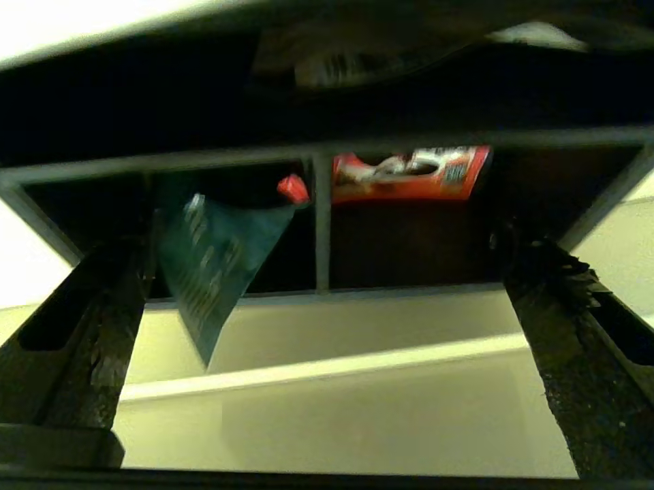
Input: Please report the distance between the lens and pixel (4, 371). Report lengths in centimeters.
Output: Approximately 6.5 cm
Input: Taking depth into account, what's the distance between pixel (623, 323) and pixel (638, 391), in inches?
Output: Approximately 0.8 in
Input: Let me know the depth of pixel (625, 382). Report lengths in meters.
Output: Approximately 0.080 m
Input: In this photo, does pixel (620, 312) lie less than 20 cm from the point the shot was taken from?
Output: Yes
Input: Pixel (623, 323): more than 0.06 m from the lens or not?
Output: Yes
